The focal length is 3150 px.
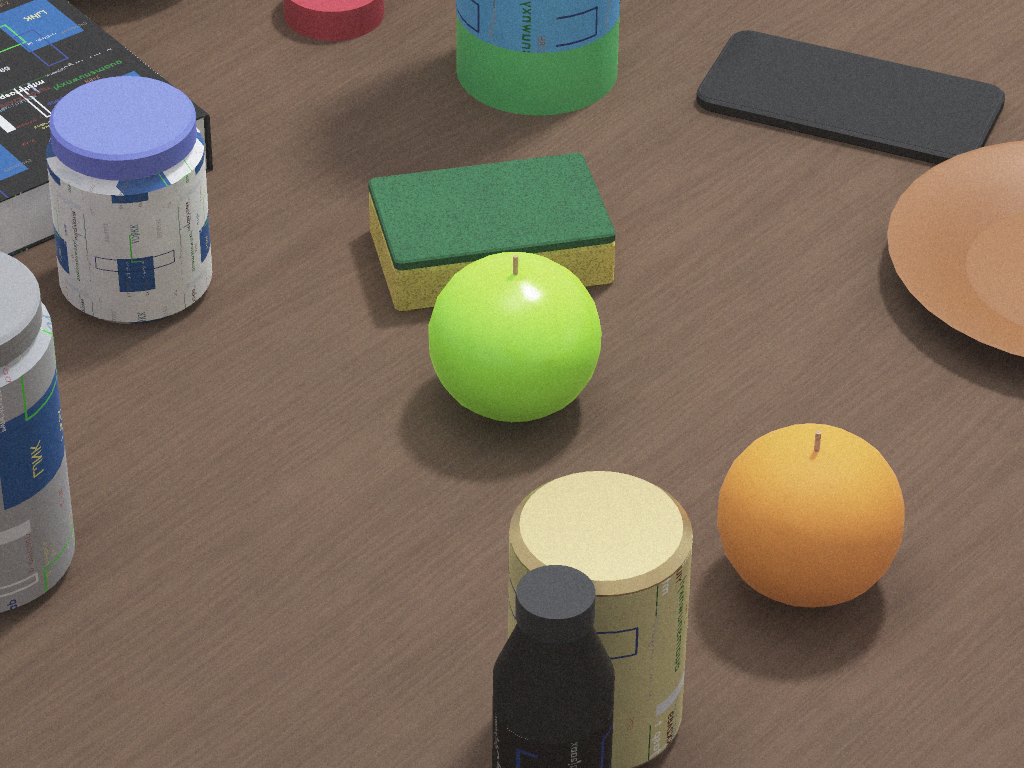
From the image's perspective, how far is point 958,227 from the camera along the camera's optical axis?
159.5cm

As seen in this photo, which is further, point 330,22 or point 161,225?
point 330,22

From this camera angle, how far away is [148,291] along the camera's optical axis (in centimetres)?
152.3

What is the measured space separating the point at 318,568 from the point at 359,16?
0.432 m

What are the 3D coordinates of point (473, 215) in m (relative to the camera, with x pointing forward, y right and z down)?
(1.559, -0.019, -0.083)

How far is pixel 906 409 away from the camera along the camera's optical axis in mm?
1497

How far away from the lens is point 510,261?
1462 mm

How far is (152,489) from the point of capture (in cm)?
144.8

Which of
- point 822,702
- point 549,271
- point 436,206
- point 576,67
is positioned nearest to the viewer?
point 822,702

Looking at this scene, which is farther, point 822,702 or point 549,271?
point 549,271

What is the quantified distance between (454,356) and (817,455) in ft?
0.620

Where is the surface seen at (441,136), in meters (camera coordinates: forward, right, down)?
(1.667, -0.037, -0.131)

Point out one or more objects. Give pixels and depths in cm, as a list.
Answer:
- bottle [553, 678]: 119.3 cm
- sponge [488, 221]: 155.5 cm

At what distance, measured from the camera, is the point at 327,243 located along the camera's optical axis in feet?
5.229

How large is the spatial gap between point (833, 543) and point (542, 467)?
0.571 ft

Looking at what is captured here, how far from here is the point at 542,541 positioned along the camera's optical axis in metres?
1.260

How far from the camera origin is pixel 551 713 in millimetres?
1198

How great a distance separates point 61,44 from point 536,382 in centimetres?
38.0
